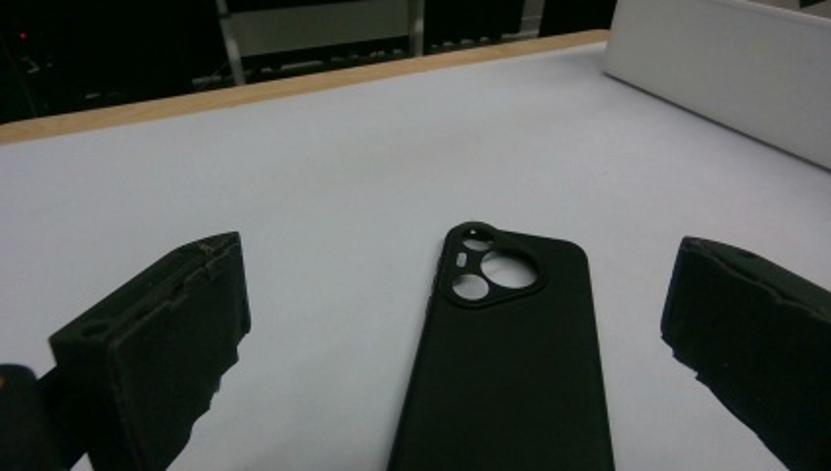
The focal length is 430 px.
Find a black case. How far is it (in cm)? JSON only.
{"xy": [510, 362], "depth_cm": 17.6}
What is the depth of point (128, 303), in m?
0.061
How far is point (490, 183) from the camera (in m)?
0.296
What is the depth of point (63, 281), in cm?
21.4
